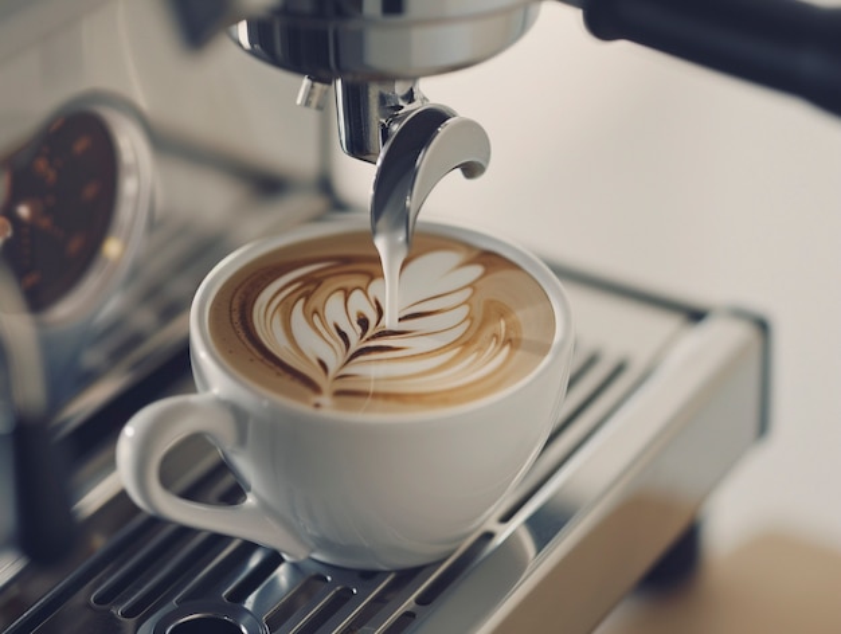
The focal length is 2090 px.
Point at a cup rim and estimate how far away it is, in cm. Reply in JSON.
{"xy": [362, 222], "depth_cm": 57.3}
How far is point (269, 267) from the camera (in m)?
0.550
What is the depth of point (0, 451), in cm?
56.9
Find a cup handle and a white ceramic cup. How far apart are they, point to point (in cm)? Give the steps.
Cup handle: at (180, 509), depth: about 50.6 cm
White ceramic cup: at (351, 451), depth: about 49.2 cm
Offset in the image plane: about 4.4 cm
Depth offset = 50.6 - 49.2 = 1.4 cm
Total distance = sqrt(offset in the image plane^2 + depth offset^2) = sqrt(4.4^2 + 1.4^2) = 4.6 cm
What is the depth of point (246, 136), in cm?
65.9
